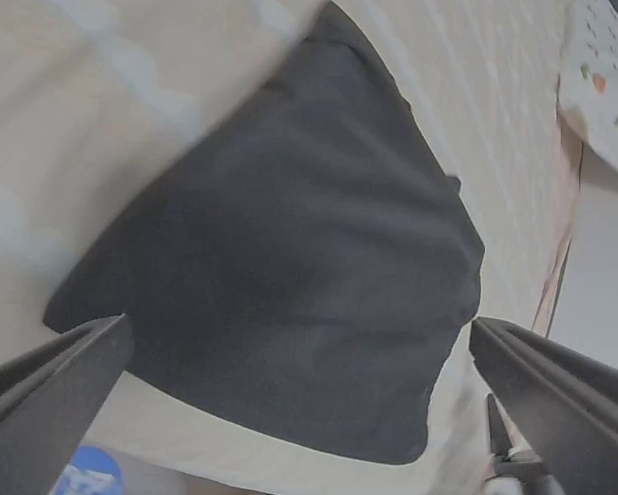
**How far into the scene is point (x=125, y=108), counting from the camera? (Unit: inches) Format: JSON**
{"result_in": 5.1}

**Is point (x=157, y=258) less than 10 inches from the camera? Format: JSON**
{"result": true}

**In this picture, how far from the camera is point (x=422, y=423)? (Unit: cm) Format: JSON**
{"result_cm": 31.6}

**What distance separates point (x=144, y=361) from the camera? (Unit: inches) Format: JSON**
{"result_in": 5.5}

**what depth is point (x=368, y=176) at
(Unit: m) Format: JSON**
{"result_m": 0.184}

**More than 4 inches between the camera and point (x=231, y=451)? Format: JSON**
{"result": true}

